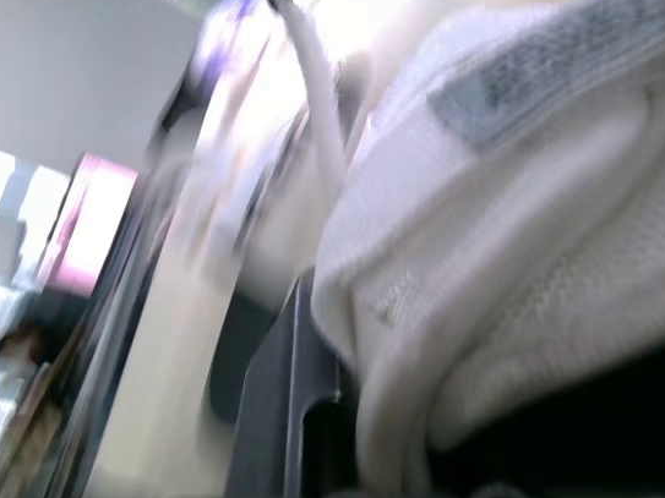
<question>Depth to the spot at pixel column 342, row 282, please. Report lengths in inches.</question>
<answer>about 2.4 inches</answer>
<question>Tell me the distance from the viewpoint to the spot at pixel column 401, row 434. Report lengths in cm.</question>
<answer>about 5.8 centimetres</answer>
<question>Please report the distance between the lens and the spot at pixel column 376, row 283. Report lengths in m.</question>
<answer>about 0.061 metres</answer>
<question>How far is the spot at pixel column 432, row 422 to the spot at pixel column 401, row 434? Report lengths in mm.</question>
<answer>about 4 millimetres</answer>
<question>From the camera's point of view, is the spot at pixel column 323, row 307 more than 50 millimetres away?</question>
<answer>yes</answer>
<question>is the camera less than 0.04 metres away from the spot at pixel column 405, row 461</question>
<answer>no</answer>
